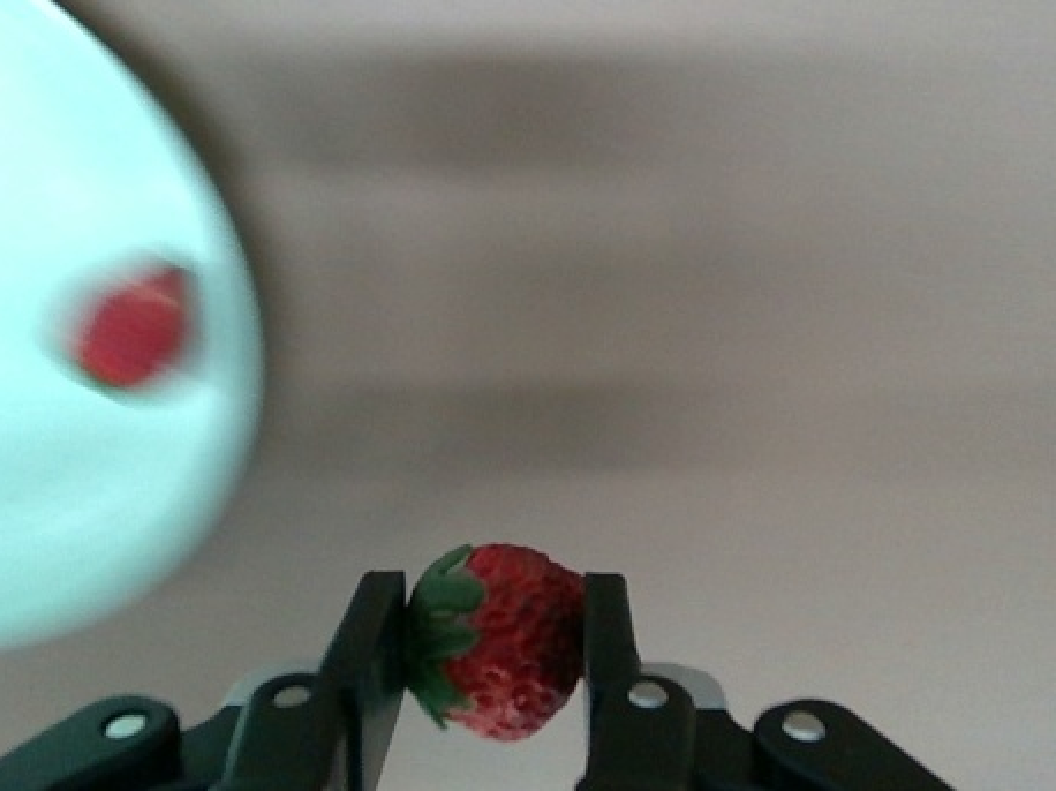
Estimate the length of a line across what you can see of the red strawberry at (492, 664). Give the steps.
Actual span ≈ 2.9 cm
Edge pixels: (490, 736), (498, 545)
Apparent span = √((498 - 490)² + (736 - 545)²) = 191 px
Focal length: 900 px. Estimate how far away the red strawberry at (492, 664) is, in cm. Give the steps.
Depth = focal length × actual span / apparent span = 900 × 2.9 / 191 = 13.7 cm
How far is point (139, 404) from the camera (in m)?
0.243
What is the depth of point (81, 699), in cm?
29.0
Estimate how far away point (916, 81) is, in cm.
23.3
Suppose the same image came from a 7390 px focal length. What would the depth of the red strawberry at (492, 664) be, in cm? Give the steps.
Depth = focal length × actual span / apparent span = 7390 × 2.9 / 191 = 112.2 cm
